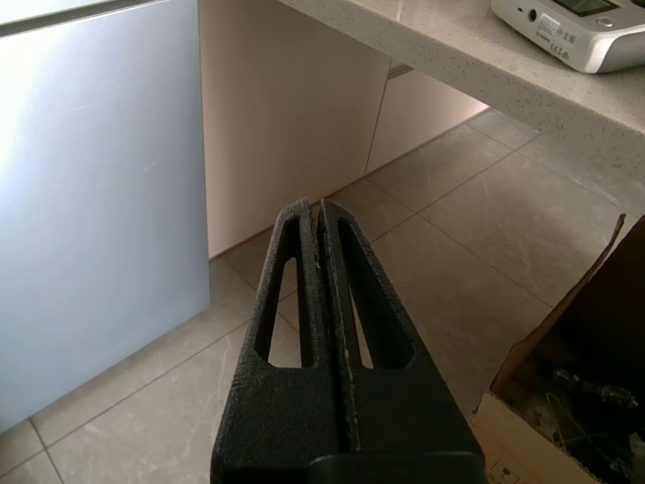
What's the distance from my viewpoint to pixel (103, 50), in cm? Leave out the unit. 64.4
I want to know how far the floor tiles at (472, 230) is from the camera. Answer in cm. Leave out the unit. 147.2
How far into the scene is the cardboard box at (628, 355), counting from the camera, in cm? Leave out the unit. 111.3
Report the depth value at pixel (89, 352). Answer in cm. Leave out the unit. 96.8
